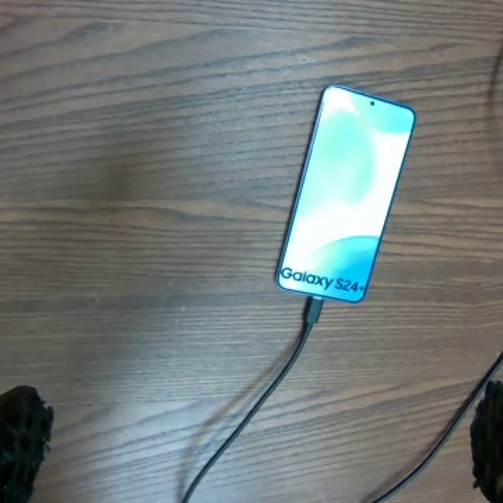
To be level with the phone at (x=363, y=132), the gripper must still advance 10.8 in.
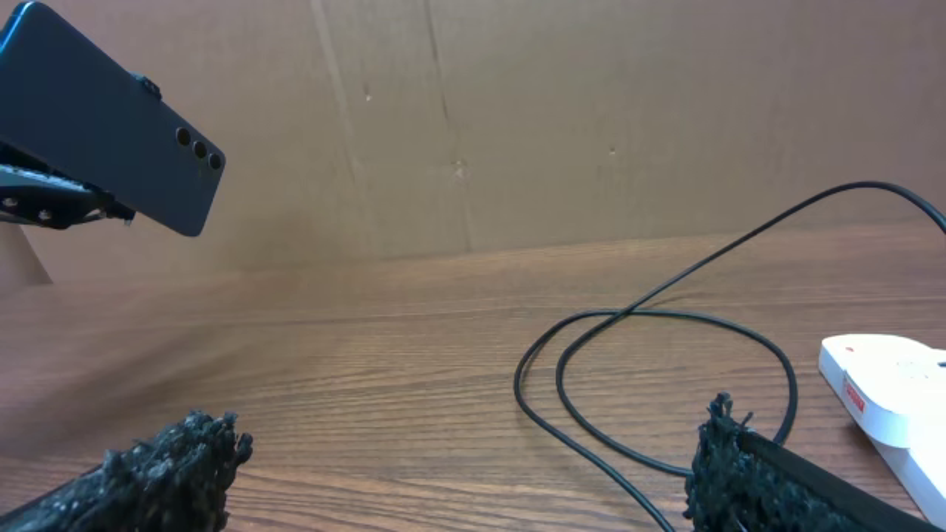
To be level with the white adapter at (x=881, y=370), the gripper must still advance 6.1 in.
